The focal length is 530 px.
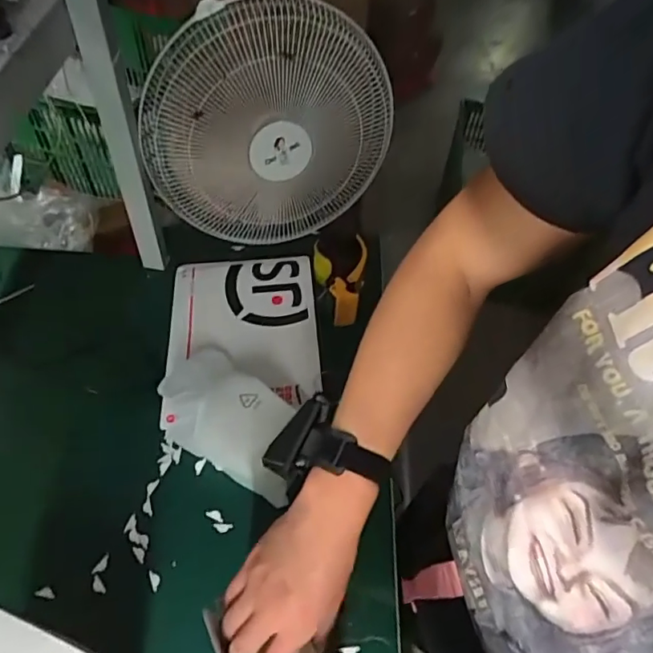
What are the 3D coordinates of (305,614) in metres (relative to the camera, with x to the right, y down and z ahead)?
(-0.017, 0.226, 0.418)

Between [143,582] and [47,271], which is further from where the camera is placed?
[47,271]

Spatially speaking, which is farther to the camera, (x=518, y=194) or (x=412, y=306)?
(x=412, y=306)

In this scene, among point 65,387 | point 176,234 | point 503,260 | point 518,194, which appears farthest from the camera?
point 176,234

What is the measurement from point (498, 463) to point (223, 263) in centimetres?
71.1

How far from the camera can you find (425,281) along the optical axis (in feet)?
1.44

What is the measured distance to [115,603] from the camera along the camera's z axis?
0.64m

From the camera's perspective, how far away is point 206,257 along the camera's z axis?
1006mm

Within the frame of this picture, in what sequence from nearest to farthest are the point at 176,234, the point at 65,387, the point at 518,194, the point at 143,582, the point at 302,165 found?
the point at 518,194
the point at 143,582
the point at 65,387
the point at 302,165
the point at 176,234

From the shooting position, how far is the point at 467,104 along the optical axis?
6.782ft

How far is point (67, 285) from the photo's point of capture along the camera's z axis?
0.93 meters

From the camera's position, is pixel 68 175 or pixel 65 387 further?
pixel 68 175

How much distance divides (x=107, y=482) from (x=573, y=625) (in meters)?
0.61

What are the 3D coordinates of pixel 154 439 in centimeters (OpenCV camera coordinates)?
(-24.8, 16.3, 76.8)

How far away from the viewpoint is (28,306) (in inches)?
35.34

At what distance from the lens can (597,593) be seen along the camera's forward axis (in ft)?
0.97

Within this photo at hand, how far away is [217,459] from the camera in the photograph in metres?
0.73

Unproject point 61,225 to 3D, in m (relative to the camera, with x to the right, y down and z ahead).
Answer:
(-0.567, -0.215, 1.138)

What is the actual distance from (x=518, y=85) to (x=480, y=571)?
1.153ft

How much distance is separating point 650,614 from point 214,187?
2.453 feet

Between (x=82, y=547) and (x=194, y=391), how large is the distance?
0.24m

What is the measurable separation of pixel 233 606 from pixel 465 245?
1.146 ft

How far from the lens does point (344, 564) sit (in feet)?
1.42
